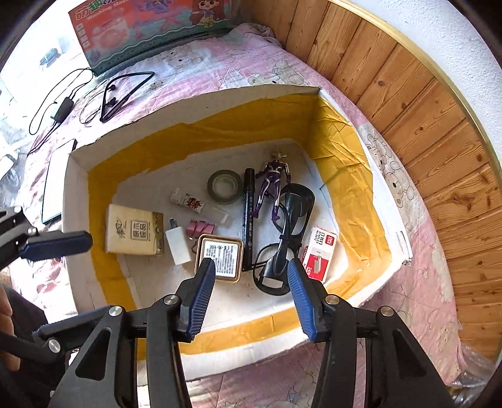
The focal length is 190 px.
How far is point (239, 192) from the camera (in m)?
0.249
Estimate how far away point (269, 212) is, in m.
0.249
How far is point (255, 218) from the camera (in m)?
0.248
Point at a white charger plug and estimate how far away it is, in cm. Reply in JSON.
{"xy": [177, 246], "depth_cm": 20.9}
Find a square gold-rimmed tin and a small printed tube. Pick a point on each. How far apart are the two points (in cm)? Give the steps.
Square gold-rimmed tin: at (220, 256), depth ≈ 16.8 cm
Small printed tube: at (198, 204), depth ≈ 23.9 cm
Offset in the image plane ≈ 6.3 cm
Depth offset = 23.9 - 16.8 = 7.1 cm
Total distance = √(offset in the image plane² + depth offset²) = √(6.3² + 7.1²) = 9.5 cm
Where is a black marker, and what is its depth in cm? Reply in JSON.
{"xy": [248, 213], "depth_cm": 24.0}
